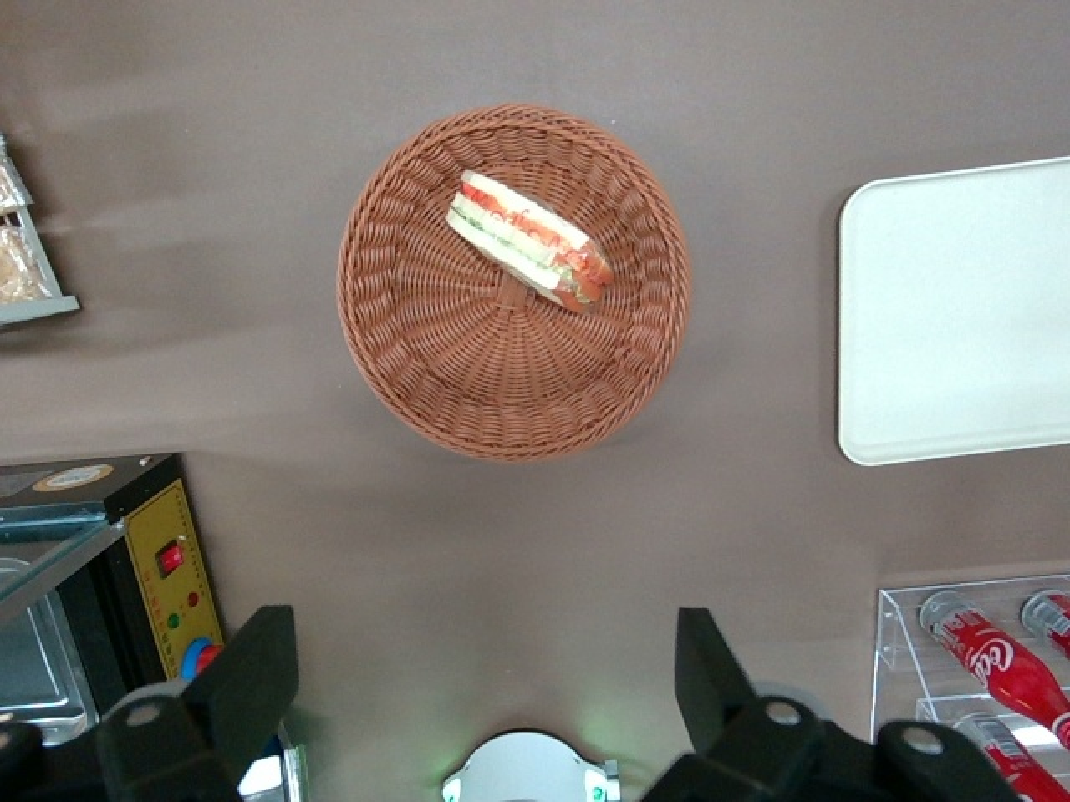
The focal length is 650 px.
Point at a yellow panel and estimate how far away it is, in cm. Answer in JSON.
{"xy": [161, 568], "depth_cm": 58.6}
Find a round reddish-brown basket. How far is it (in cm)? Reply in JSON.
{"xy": [417, 368], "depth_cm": 59.2}
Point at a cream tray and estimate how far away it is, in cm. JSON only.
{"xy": [953, 318], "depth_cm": 59.3}
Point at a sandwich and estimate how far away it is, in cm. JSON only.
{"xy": [529, 244], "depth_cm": 47.0}
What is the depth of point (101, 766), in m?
0.10
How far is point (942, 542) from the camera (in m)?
0.66
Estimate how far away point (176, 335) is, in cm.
60.0
